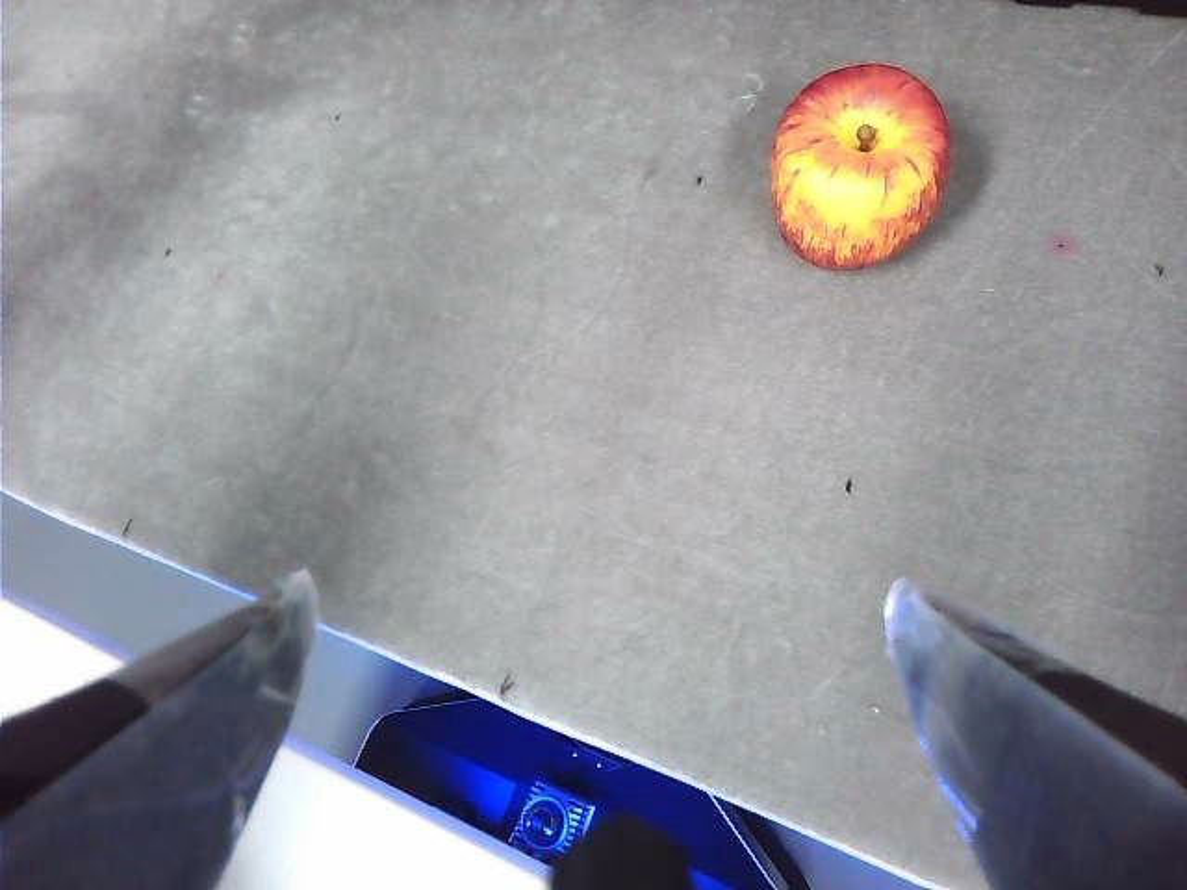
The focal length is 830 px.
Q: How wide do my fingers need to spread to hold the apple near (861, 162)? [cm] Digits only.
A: 6.4
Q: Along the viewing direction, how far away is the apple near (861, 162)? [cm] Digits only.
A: 30.9
